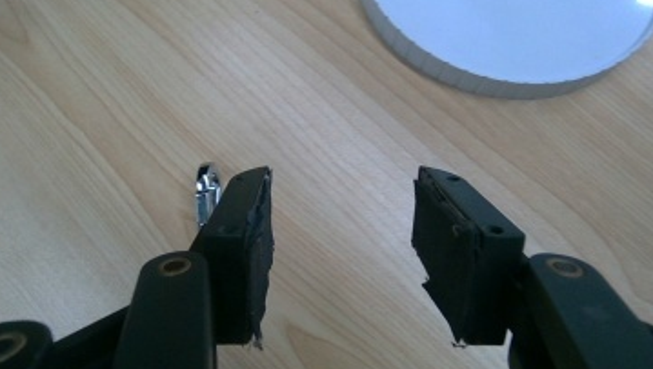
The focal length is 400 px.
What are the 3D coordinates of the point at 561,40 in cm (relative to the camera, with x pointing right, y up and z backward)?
(12.1, 7.5, -20.7)

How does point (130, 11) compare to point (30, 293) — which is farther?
point (130, 11)

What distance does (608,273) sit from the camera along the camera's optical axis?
0.622ft

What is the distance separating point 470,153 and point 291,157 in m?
0.090

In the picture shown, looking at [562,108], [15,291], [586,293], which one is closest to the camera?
[586,293]

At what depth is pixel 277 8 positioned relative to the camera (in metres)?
0.224

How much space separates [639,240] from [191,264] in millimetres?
214

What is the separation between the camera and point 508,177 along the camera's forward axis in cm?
20.0

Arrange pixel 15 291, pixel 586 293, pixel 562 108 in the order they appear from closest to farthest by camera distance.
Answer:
pixel 586 293
pixel 15 291
pixel 562 108

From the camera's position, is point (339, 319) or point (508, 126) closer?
point (339, 319)

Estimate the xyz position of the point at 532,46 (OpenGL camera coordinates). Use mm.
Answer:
(106, 71, -206)

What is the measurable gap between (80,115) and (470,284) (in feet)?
0.689

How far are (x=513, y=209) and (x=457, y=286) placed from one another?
0.436 ft

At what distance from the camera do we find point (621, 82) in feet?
0.711

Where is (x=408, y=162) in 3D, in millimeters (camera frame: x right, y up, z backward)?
(41, 11, -201)

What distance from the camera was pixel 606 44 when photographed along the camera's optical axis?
207 mm

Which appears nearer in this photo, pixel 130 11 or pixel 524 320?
pixel 524 320

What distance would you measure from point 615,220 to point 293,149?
16.1 cm

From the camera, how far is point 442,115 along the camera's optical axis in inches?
8.20

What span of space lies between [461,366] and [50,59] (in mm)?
263

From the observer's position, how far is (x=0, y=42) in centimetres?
21.4

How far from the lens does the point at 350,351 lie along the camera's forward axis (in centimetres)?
17.7

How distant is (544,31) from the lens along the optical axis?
0.683ft
